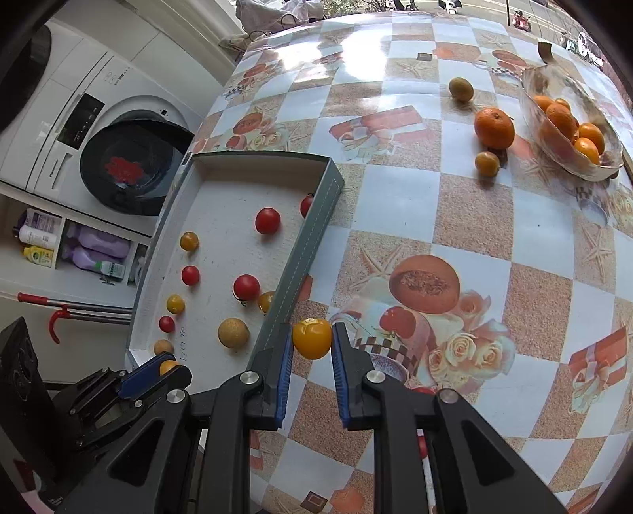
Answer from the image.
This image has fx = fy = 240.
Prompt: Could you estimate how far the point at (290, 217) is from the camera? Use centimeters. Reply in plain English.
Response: The camera is 21.7 centimeters from the point at (290, 217).

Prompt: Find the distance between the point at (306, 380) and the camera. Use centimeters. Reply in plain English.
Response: Depth: 18.4 centimeters.

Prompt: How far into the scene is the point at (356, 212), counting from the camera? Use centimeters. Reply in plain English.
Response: The depth is 19.4 centimeters.

